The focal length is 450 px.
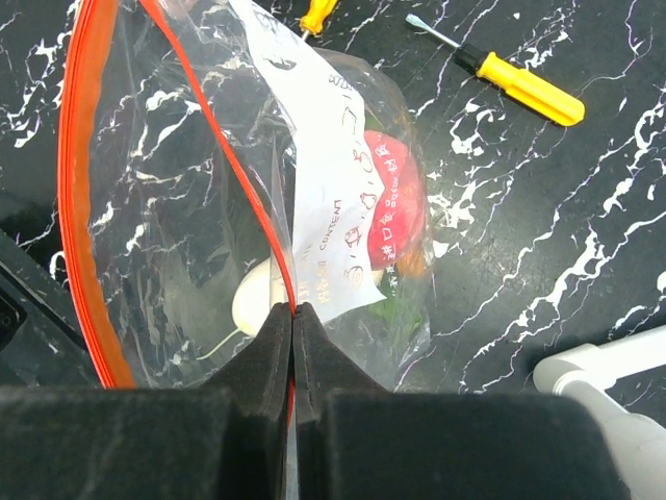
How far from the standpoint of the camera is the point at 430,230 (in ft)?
1.203

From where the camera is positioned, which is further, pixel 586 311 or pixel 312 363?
pixel 586 311

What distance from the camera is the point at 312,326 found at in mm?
119

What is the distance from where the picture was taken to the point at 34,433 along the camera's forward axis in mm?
30

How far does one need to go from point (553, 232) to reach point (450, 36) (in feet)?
0.560

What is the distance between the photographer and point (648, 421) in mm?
244

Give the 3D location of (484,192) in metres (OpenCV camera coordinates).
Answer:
(0.117, -0.045, 0.362)

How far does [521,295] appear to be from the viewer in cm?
36.5

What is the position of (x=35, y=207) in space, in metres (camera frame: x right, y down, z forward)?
(-0.269, -0.038, 0.387)

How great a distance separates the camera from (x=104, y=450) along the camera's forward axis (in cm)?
3.0

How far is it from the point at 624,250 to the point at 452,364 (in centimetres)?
15.6

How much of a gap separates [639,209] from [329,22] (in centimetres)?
27.8

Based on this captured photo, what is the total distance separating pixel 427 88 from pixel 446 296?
6.48 inches

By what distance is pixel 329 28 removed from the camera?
1.182 ft

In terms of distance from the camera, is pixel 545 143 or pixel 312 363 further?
pixel 545 143

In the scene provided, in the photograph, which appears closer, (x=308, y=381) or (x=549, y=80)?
(x=308, y=381)

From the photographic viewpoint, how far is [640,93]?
0.350 meters
